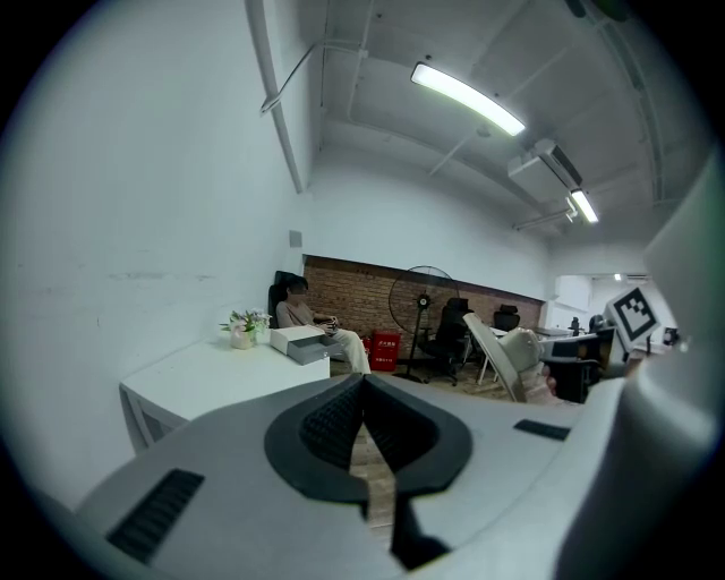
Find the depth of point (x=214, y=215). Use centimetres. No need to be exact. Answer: 60 centimetres
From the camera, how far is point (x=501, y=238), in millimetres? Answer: 2664 millimetres
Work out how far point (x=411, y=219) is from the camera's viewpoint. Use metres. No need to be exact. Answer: 2.32 metres
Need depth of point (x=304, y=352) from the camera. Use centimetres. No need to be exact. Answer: 64 centimetres
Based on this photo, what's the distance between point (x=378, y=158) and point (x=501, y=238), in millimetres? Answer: 2650 millimetres
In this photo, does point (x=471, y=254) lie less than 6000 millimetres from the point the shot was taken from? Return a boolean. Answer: true
